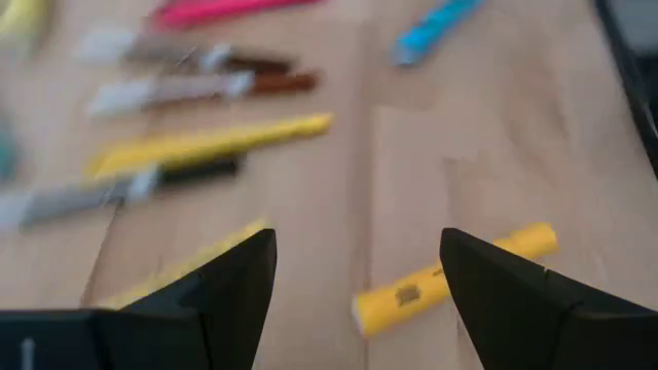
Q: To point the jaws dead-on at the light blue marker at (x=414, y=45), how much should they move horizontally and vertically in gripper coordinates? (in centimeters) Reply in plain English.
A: Go 5cm right and 7cm up.
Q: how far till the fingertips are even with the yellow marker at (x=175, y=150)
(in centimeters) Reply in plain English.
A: 8cm in the pointing direction.
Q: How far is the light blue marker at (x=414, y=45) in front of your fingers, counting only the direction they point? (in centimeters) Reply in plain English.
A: Still 17cm.
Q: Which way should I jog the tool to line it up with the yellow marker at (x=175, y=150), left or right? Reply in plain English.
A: For the yellow marker at (x=175, y=150), it's left.
